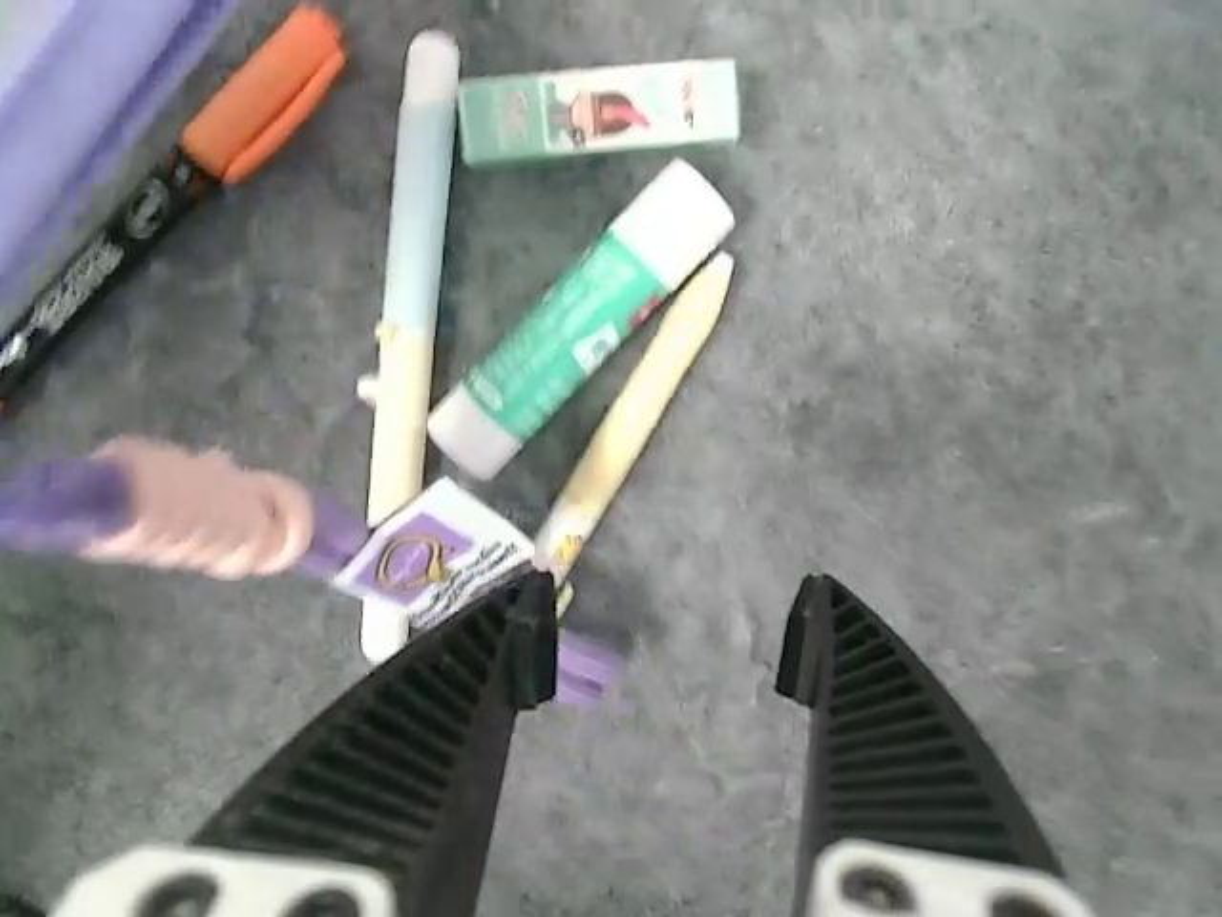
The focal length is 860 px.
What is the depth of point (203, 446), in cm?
20.8
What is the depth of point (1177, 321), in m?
0.209
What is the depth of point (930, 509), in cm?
21.4
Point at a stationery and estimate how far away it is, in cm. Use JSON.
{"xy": [575, 337], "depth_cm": 18.8}
